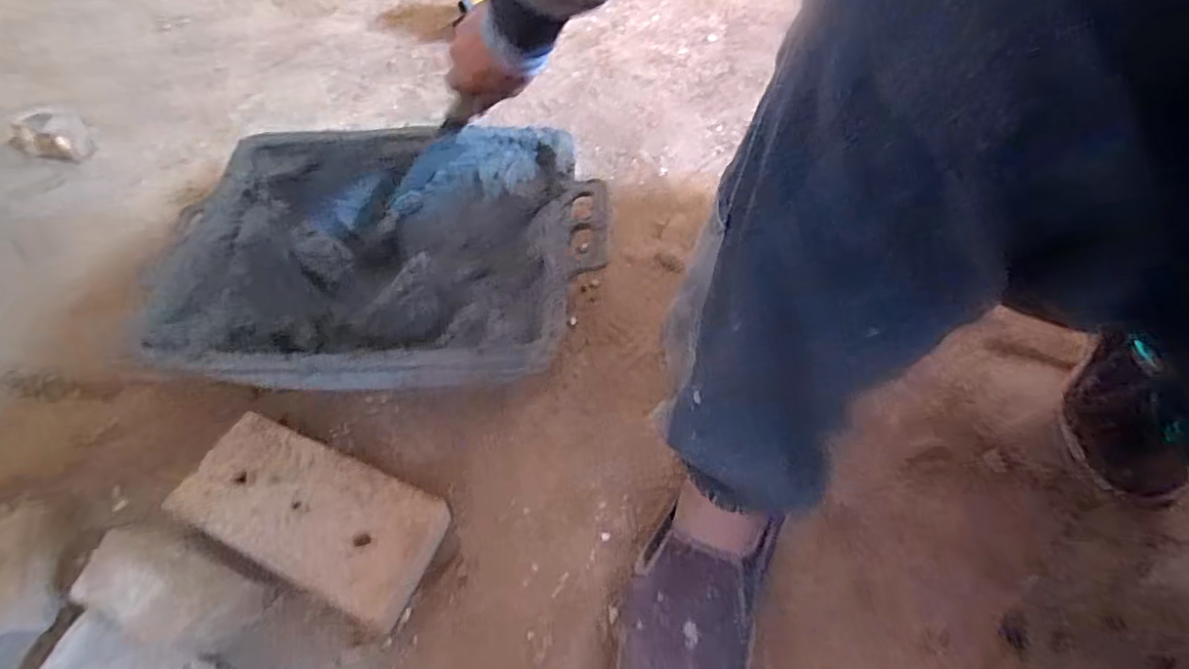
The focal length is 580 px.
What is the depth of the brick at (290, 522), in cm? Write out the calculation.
Edge pixels: (206, 453), (423, 577)
Physical size ≈ 22.7 cm
Apparent size = √((423 − 206)² + (577 − 453)²) = 250 px
Depth = focal length × physical size ÷ apparent size = 580 × 22.7 ÷ 250 = 52.7 cm
